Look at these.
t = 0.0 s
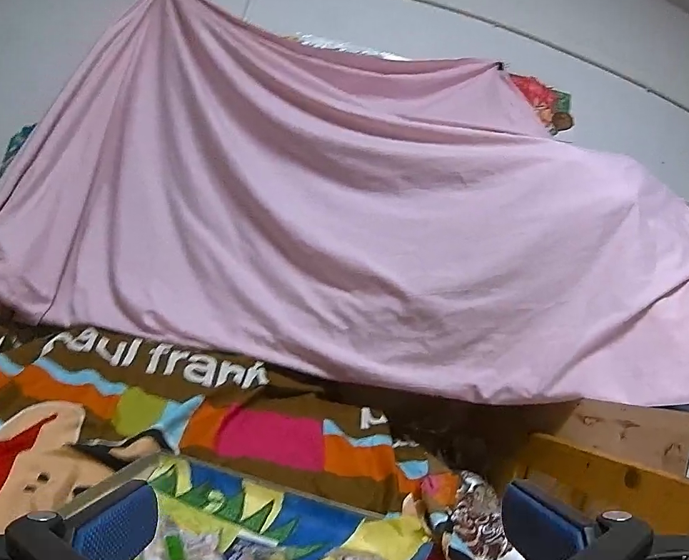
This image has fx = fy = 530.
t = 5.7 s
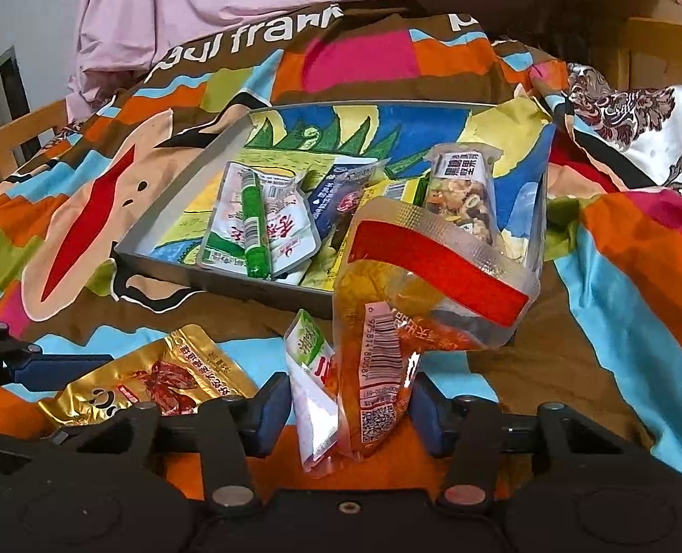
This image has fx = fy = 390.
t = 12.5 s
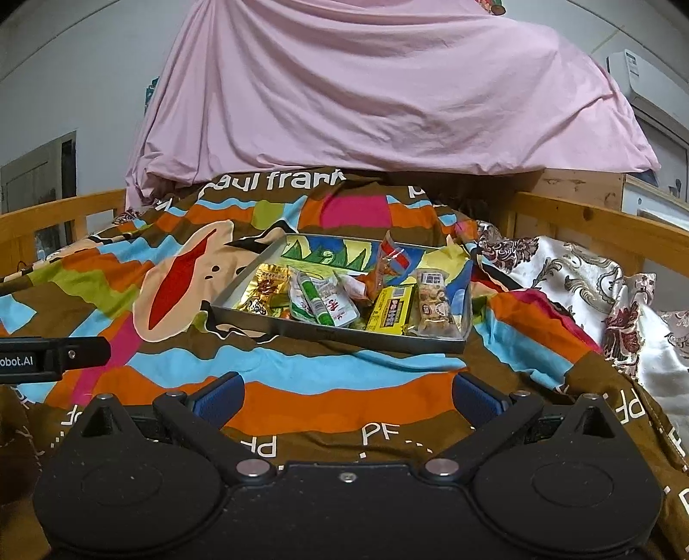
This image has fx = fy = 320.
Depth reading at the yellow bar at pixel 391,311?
0.397 m
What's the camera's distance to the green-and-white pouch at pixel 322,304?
0.423 m
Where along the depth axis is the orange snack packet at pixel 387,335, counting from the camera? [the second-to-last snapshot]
0.118 m
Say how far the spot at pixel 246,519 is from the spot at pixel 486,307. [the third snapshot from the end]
0.475 m
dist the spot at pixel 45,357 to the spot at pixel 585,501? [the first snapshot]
0.789 m
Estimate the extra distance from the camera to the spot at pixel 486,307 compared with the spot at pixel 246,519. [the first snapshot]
0.255 m
